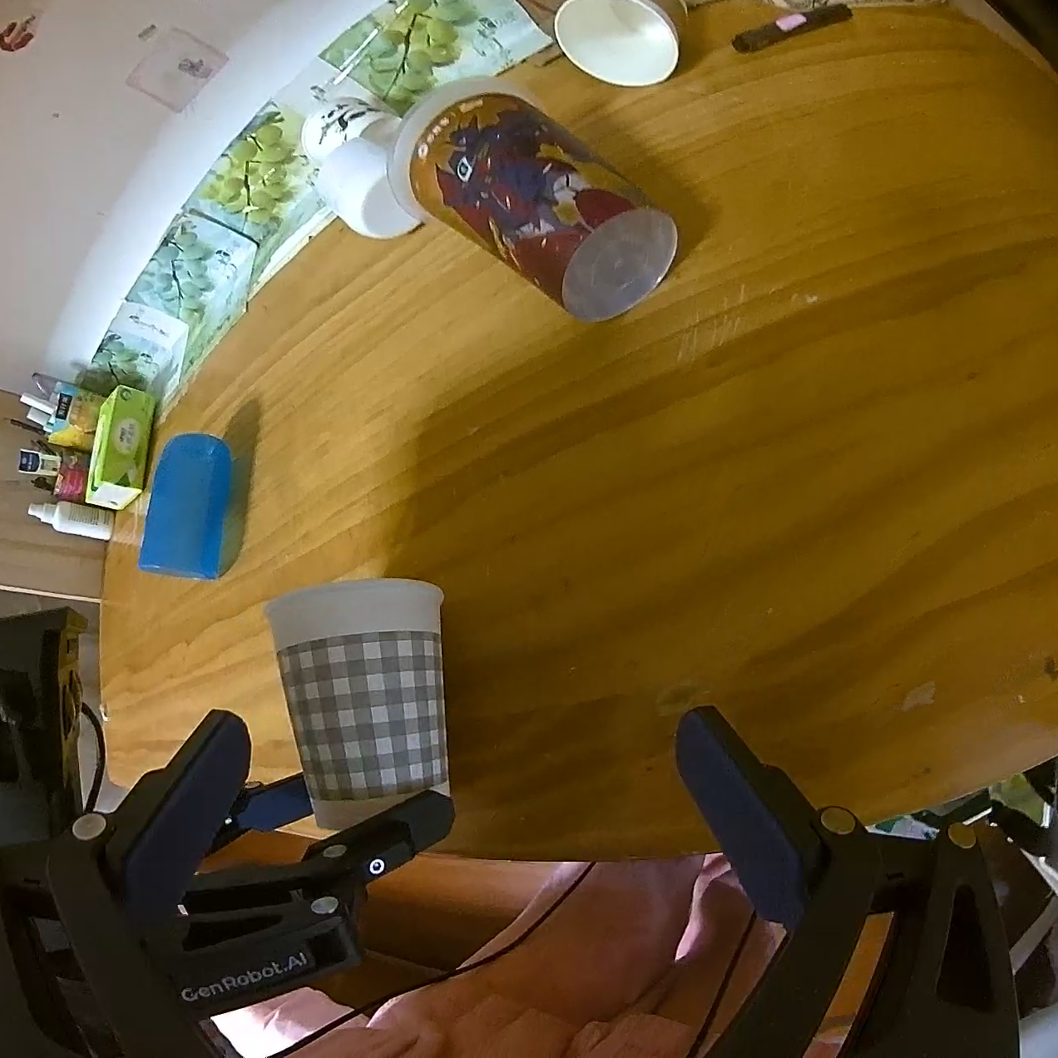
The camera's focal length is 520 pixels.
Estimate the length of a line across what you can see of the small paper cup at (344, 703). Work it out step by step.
Actual size ≈ 5.5 cm
Opposite edges: (290, 716), (442, 680)
Size in the image = √((442 − 290)² + (716 − 680)²) = 156 px
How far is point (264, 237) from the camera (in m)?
0.433
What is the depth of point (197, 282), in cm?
46.7
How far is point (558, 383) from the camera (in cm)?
19.9
